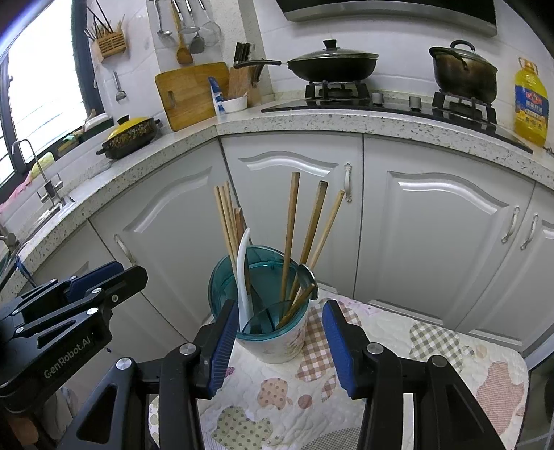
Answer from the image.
<question>In terms of depth, which comes first from the camera: the quilted cloth seen at <397, 335> or pixel <230, 167>?</question>
<answer>The quilted cloth seen at <397, 335>.</answer>
<question>Find the depth of pixel <417, 90>. A rough figure will do.</question>
<answer>675 mm.</answer>
<question>depth check: pixel <176, 128> vs pixel <352, 392>, which is farther</question>
<answer>Pixel <176, 128>.</answer>
<question>Is the camera more than 100 mm away from pixel <305, 416>? (yes/no)</question>
<answer>Yes.</answer>
<question>Is pixel <179, 322> less than 280 mm away from where the picture was taken? (yes/no)</question>
<answer>No.</answer>
